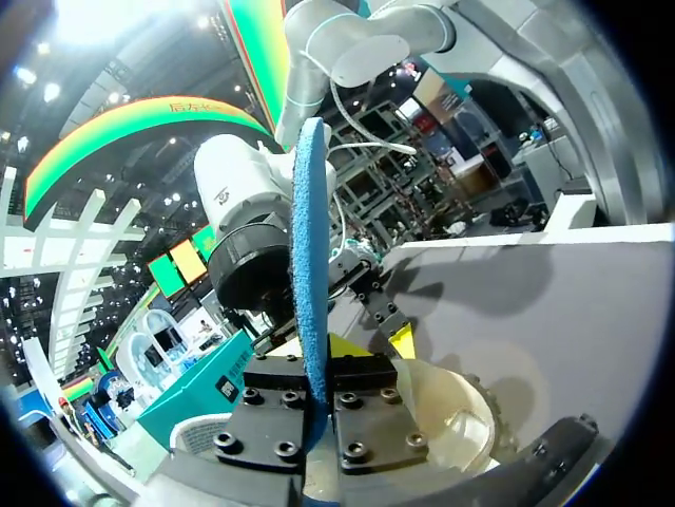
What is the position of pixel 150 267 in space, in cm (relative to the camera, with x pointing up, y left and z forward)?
(-49.7, 569.8, 542.9)

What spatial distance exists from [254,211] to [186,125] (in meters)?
5.256

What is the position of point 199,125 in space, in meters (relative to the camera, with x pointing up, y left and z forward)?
(2.853, 2.909, 3.811)

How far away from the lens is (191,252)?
20.402ft

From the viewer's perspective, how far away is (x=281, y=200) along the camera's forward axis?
224 mm

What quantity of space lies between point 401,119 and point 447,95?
2994 mm

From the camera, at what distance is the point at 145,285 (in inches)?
221.02

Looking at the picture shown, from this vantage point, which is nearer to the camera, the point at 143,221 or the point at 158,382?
the point at 158,382

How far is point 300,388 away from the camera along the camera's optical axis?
0.073 m

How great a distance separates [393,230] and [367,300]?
256.0 cm

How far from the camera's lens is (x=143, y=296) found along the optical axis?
5.409 meters

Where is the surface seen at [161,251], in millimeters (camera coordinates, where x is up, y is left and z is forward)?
(7, 5756, 6125)

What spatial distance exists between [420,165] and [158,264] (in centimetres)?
746.5

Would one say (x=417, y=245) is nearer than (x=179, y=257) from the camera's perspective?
Yes

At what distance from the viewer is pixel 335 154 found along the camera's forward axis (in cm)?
226.2

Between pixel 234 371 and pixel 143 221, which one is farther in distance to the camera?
pixel 143 221

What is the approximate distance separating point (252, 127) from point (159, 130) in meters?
2.452

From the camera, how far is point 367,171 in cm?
230.2

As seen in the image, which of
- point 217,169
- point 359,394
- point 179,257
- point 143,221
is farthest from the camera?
point 179,257

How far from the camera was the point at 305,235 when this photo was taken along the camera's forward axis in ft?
0.233

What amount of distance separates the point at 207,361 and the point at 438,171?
2.862 meters

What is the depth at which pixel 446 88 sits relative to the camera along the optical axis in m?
3.520

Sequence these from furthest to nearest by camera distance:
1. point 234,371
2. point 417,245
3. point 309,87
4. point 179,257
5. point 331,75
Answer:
1. point 179,257
2. point 417,245
3. point 234,371
4. point 309,87
5. point 331,75
